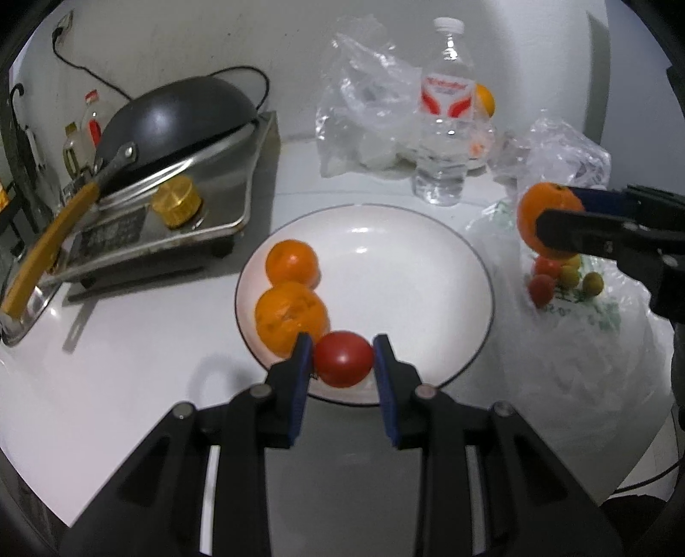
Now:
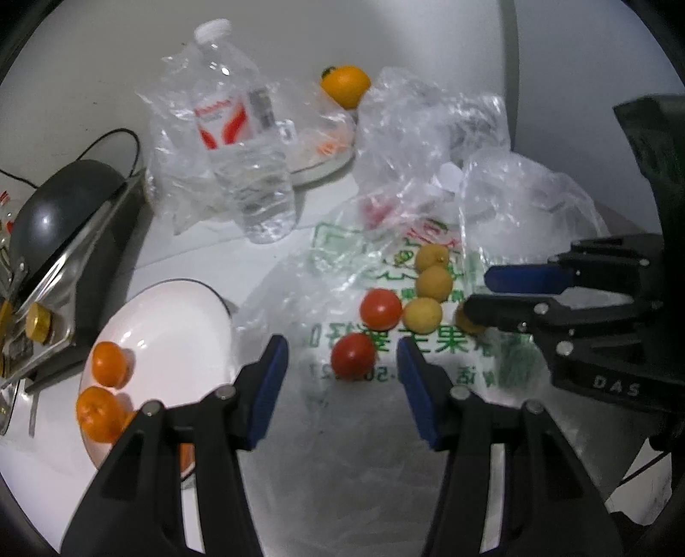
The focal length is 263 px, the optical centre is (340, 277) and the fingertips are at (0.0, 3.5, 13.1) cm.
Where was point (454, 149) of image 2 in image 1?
[576, 179]
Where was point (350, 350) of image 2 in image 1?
[542, 285]
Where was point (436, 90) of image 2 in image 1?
[575, 136]
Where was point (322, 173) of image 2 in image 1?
[472, 166]
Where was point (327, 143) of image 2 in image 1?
[482, 146]
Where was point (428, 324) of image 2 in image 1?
[574, 282]
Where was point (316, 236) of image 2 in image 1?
[498, 209]
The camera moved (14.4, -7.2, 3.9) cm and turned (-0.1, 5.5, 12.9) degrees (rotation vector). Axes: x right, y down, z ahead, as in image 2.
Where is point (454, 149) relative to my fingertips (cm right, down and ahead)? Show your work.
In image 1: (576, 179)
Lens distortion: too large to triangulate
Depth by eye ≈ 19.8 cm
Right of the camera ≈ 10.1 cm
Down from the camera ≈ -11.3 cm
Offset = (right, down, depth) − fingertips = (10.1, -11.3, 19.8) − (0.0, 3.5, 13.1) = (10.1, -14.8, 6.7) cm
Would the fingertips close on that exact spot? no
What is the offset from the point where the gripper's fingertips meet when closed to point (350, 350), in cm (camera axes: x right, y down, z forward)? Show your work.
In image 1: (542, 285)
Lens distortion: too large to triangulate
Depth by eye ≈ 14.2 cm
Right of the camera ≈ 0.5 cm
Down from the camera ≈ 4.1 cm
Offset = (right, down, depth) − fingertips = (0.5, 4.1, 14.2) − (0.0, 3.5, 13.1) = (0.5, 0.6, 1.1) cm
Would the fingertips close on that exact spot? maybe
